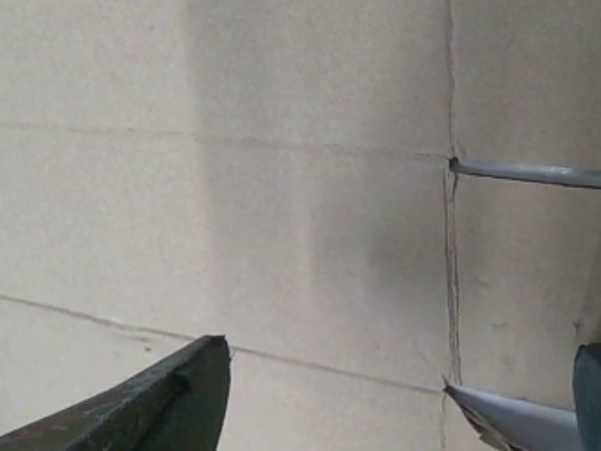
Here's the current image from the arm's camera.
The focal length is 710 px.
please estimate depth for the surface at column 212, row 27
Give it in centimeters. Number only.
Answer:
16.6
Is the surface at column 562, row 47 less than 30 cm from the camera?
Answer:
yes
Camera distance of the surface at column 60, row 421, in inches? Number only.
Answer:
4.0
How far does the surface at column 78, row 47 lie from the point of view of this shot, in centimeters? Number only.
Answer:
19.0
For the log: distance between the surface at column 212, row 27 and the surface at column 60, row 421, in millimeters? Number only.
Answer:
97
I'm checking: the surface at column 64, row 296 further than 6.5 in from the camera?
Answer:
yes
